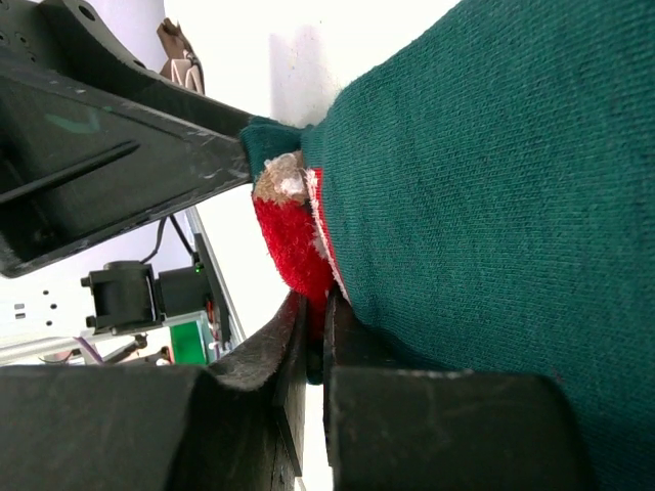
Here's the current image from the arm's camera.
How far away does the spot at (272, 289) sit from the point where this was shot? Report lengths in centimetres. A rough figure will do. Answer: About 26 centimetres
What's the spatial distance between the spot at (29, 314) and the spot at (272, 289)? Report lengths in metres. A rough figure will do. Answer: About 0.34 metres
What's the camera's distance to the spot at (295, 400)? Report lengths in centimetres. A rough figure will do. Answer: About 9 centimetres
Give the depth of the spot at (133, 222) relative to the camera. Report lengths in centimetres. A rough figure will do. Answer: About 13 centimetres
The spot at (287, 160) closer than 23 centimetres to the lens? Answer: Yes
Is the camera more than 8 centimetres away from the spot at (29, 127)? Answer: Yes
